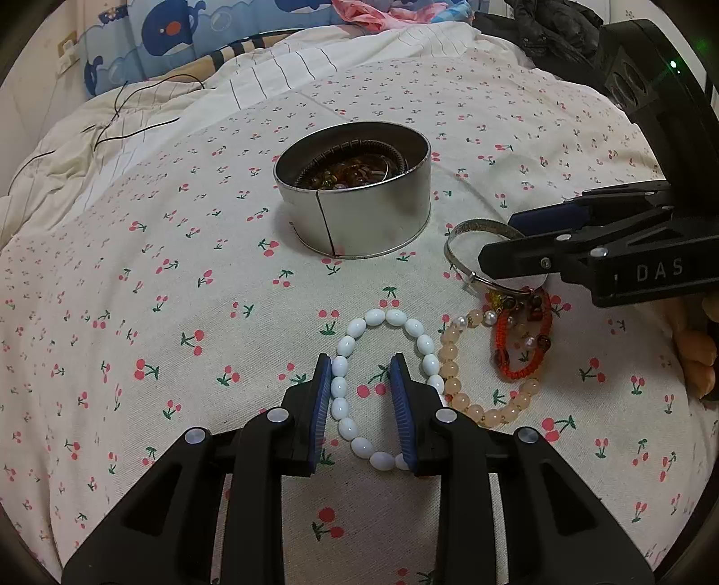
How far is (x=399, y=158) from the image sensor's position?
0.528ft

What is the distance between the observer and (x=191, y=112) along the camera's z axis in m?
0.38

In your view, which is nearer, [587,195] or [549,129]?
[587,195]

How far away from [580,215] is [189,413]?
0.751ft

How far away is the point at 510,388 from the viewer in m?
0.11

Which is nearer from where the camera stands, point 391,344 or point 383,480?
point 383,480

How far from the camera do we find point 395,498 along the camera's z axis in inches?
3.40

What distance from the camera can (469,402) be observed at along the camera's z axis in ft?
0.36

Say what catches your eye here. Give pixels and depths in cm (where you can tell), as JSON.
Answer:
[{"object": "blue whale-print pillow", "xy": [180, 27]}, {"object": "red cord bracelet", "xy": [523, 342]}, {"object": "striped quilt", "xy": [268, 76], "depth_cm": 42.1}, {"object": "peach bead bracelet", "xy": [485, 382]}, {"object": "thin black cord", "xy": [138, 136]}, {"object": "silver bangle", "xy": [452, 252]}]

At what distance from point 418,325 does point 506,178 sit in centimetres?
14.8

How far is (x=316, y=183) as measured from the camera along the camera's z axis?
7.26 inches

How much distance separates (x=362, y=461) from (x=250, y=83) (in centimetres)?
62.8

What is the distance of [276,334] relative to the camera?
0.13 meters

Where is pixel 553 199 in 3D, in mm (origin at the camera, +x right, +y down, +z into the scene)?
(154, -75, 170)

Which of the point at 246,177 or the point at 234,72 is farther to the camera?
the point at 234,72

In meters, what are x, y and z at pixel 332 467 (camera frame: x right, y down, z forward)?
(-0.010, 0.071, 0.097)

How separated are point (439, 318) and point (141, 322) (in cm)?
18.3

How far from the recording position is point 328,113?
0.941 feet
